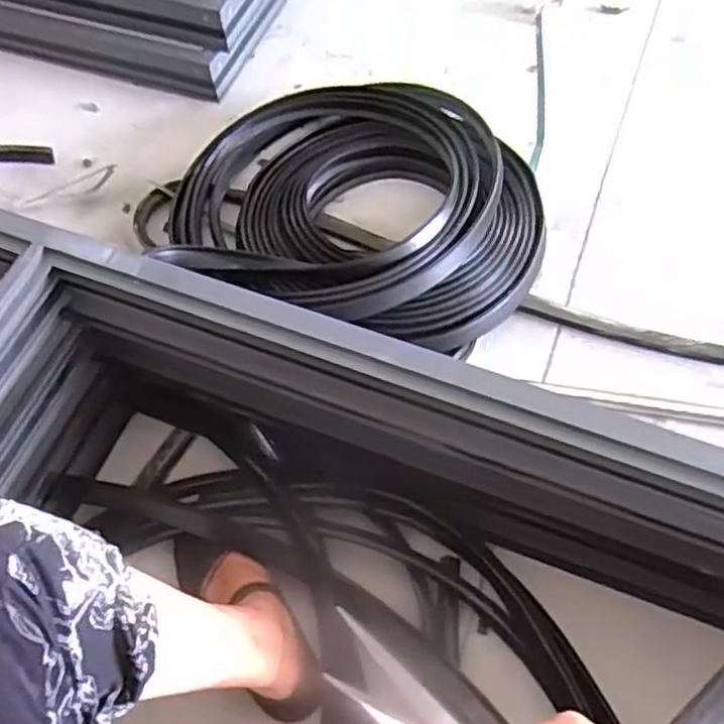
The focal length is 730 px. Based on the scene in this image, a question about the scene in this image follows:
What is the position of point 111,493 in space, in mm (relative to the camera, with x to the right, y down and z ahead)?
(-303, 159, 878)

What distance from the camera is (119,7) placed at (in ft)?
3.933

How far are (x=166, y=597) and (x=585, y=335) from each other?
0.637 meters

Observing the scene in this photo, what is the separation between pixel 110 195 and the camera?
43.35 inches

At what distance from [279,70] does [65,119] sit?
0.370 m

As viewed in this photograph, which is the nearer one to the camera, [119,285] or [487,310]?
[119,285]

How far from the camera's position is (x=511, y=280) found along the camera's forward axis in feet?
3.146

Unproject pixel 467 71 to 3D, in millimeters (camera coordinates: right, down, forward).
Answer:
(176, -485, 1209)

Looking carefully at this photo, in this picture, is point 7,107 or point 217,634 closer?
point 217,634

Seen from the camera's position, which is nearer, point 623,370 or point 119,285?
point 119,285

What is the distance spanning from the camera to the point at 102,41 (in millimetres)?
1262

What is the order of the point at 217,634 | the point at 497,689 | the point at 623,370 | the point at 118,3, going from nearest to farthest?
the point at 217,634, the point at 497,689, the point at 623,370, the point at 118,3

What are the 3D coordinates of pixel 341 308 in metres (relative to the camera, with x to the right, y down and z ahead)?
(-0.026, -0.068, 0.908)

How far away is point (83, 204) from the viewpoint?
1112 mm

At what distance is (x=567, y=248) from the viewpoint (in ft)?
3.427

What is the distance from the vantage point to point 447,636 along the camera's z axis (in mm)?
788

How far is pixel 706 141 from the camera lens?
1.134 m

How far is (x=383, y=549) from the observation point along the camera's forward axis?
80.6cm

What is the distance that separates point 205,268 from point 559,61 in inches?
27.61

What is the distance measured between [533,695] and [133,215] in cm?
83.7

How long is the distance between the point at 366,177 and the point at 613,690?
743 millimetres

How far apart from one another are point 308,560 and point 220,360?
256mm

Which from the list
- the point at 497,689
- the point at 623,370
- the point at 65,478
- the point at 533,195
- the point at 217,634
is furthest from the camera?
the point at 533,195
